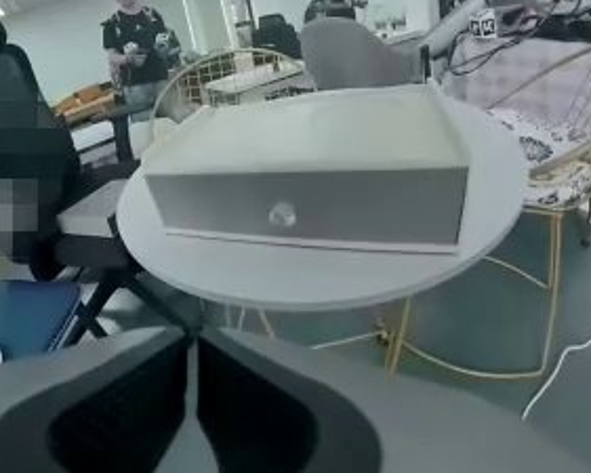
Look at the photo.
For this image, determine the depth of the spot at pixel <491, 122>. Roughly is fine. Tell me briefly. Depth: 15 in.
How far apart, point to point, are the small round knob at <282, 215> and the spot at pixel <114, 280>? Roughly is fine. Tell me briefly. Roughly 37 in.
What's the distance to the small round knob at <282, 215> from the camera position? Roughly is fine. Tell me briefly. The small round knob at <282, 215> sits about 9 in away.
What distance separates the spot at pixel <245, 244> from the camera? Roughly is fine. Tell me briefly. Roughly 10 in from the viewpoint.
